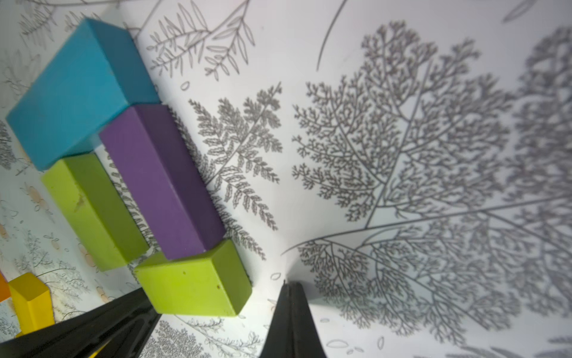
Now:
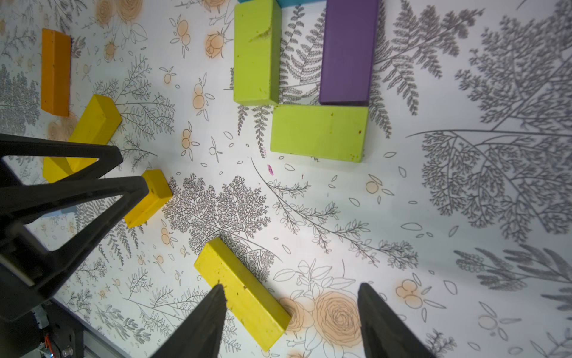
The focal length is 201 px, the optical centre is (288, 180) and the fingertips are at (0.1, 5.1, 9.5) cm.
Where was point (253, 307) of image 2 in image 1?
out of view
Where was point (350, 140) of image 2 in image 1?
[215, 296]
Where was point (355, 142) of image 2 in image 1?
[220, 297]
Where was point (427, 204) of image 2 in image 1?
[340, 320]
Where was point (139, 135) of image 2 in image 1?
[69, 299]
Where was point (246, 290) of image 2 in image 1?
out of view
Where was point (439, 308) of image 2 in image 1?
out of view
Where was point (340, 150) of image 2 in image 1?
[213, 307]
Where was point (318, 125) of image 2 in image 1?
[180, 284]
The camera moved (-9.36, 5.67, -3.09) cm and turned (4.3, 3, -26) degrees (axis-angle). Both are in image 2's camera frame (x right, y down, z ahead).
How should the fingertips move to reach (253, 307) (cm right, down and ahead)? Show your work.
In image 1: out of view, so can't triangulate
Depth ≈ 15.5 cm
Right of the camera ≈ -2.7 cm
Down from the camera ≈ 9.2 cm
Offset = (right, down, depth) - fingertips = (-2.7, 9.2, 15.5) - (0.1, 5.1, 9.5) = (-2.8, 4.1, 6.0) cm
Between the fingers? no
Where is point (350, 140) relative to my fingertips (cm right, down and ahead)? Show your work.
In image 1: (215, 296)
Lens distortion: small
Without the rotation = (215, 296) rotated by (-4.3, -3, 26) degrees = (149, 270)
Parallax in x = 149 - 350 = -201 px
Pixels from centre = 149 - 288 = -139 px
Depth = (focal length · move right - pixels from centre · move ahead) / parallax = (201 · (-9.36) - (-139) · (-3.09)) / (-201) = (-1881.36 - 429.51) / (-201) = -2310.87 / (-201) = 11.5 cm
Right of the camera ≈ 3.5 cm
Down from the camera ≈ -2.1 cm
Offset = (right, down, depth) - fingertips = (3.5, -2.1, 11.5) - (0.1, 5.1, 9.5) = (3.4, -7.2, 2.0) cm
Between the fingers? no
